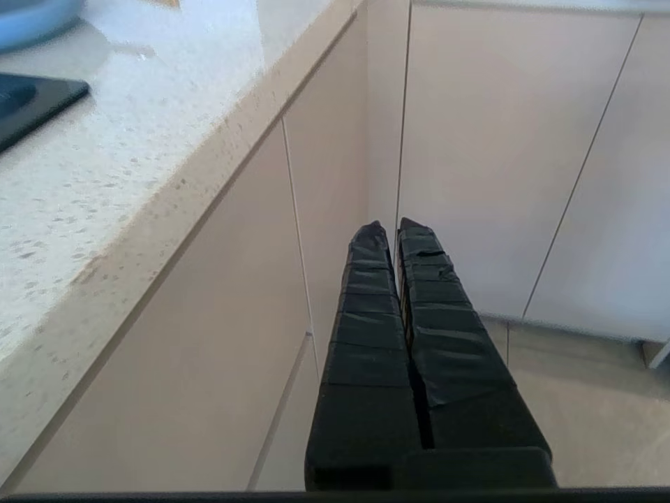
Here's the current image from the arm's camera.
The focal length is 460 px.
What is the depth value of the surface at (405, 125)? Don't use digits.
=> Seventy-nine centimetres
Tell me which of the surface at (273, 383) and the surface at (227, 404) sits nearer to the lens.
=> The surface at (227, 404)
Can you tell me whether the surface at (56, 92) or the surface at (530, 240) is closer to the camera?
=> The surface at (56, 92)
